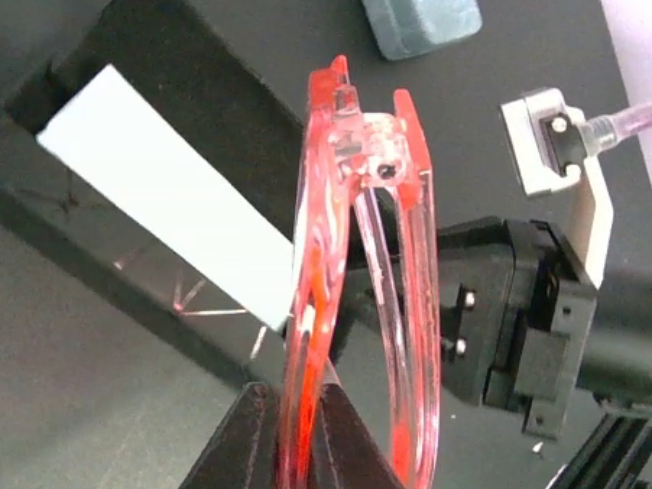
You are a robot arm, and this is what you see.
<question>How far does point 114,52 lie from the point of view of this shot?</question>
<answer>22.1cm</answer>
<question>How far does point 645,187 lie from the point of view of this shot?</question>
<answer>60.2cm</answer>
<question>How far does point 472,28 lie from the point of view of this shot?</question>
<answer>34.3cm</answer>
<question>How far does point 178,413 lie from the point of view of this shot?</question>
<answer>22.6cm</answer>
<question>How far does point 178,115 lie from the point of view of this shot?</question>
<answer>23.7cm</answer>
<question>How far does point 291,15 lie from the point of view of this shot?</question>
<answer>29.0cm</answer>
